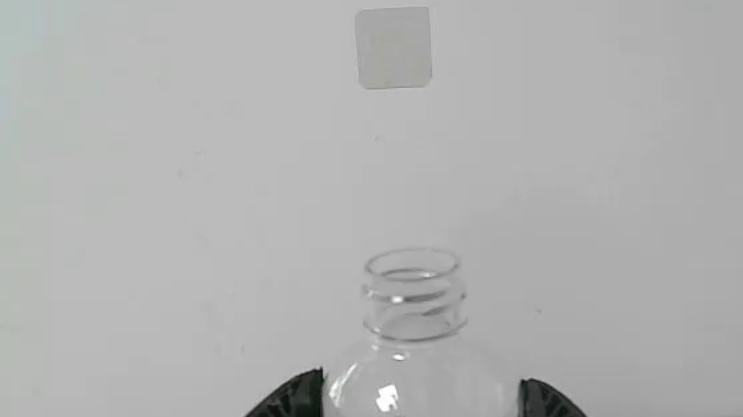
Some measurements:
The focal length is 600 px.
Operator: The small square plate less wide than 4 inches? Return a boolean.
Robot: True
